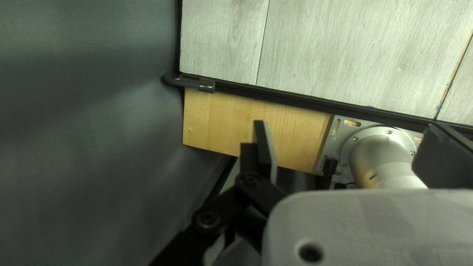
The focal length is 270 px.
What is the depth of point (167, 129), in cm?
53.2
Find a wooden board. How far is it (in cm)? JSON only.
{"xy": [220, 114], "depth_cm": 54.6}
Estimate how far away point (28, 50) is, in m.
0.273
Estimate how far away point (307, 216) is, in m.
0.074
